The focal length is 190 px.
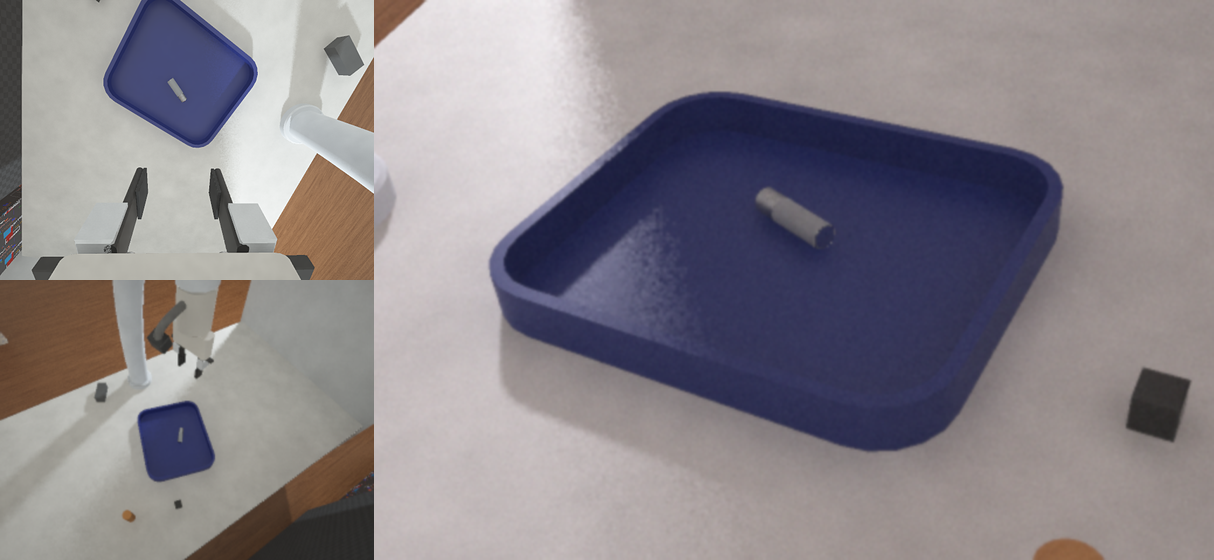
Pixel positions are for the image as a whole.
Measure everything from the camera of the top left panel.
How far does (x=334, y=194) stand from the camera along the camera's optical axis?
56.65 inches

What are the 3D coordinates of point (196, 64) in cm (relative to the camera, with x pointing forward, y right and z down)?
(37.6, 1.9, -15.0)

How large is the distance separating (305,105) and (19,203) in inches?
48.54

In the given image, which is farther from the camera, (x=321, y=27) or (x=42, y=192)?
(x=42, y=192)

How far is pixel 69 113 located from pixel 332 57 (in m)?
0.548

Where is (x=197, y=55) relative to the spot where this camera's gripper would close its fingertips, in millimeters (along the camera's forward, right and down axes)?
(237, 26, -194)

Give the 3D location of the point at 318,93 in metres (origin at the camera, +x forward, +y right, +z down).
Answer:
(0.412, 0.284, -0.101)

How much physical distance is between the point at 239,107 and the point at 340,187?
149.9 cm

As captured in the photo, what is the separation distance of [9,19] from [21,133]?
0.383 m

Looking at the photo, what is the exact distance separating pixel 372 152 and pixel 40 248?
29.95 inches

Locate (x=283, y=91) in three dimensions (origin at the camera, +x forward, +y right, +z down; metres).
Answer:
(0.406, 0.206, -0.104)

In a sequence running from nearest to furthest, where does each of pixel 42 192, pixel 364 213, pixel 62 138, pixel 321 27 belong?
1. pixel 321 27
2. pixel 62 138
3. pixel 42 192
4. pixel 364 213

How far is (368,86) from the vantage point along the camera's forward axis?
3.771 ft

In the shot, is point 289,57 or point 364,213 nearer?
point 289,57

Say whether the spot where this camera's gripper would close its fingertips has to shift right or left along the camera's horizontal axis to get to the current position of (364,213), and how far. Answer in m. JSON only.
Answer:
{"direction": "right", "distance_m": 1.426}

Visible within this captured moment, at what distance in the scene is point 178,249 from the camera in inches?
22.03

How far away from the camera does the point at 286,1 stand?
0.347 m

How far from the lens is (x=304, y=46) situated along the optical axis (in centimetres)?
37.7

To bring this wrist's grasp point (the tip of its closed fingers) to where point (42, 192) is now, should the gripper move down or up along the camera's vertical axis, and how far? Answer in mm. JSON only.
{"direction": "down", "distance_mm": 102}

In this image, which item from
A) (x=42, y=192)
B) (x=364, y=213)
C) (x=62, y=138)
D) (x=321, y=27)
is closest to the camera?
(x=321, y=27)

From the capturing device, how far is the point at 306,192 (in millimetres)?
1418

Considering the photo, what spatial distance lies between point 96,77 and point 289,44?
1.274ft

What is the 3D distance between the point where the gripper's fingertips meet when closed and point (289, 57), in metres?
0.380

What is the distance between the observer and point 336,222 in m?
1.541

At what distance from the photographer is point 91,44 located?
357 millimetres

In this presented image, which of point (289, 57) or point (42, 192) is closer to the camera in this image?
point (289, 57)

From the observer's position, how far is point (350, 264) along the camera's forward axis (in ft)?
5.691
